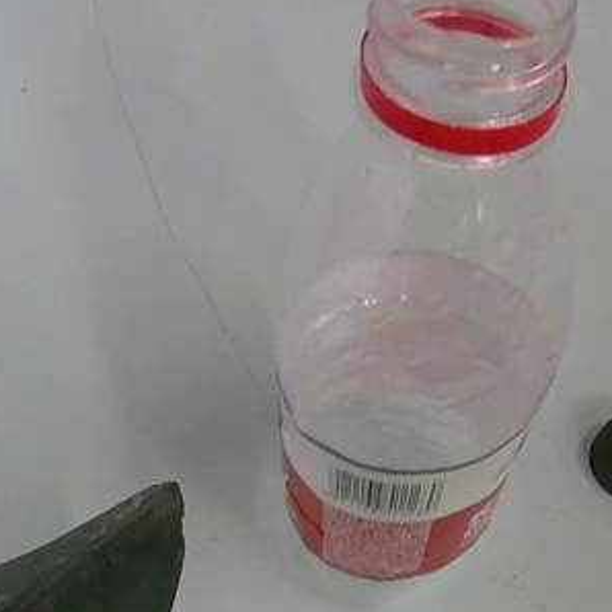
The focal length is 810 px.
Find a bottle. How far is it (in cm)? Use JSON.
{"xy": [422, 304], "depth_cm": 15.1}
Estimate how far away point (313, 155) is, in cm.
32.6
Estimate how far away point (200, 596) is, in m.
0.236
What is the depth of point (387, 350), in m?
0.156
